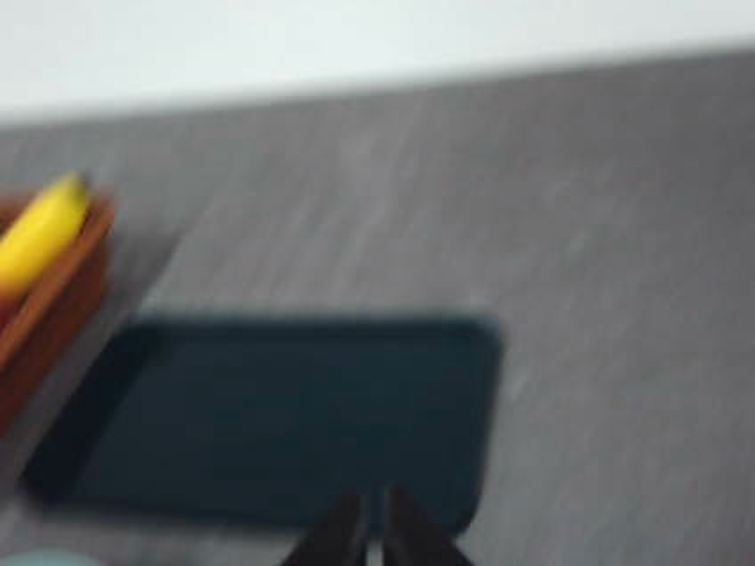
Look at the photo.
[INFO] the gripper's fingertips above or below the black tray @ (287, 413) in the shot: Below
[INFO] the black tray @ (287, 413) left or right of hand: Left
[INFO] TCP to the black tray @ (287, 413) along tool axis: 12 in
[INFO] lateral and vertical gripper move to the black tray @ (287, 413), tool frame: Left by 2 in, down by 6 in
